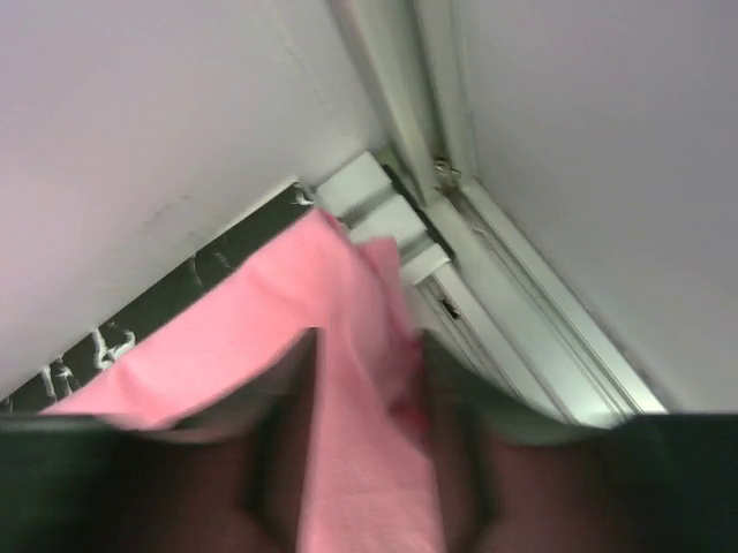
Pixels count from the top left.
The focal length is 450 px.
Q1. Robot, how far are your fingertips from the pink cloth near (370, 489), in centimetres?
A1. 5.4 cm

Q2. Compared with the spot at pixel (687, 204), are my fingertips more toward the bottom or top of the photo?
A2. bottom

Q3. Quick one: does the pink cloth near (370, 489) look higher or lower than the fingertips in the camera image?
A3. lower

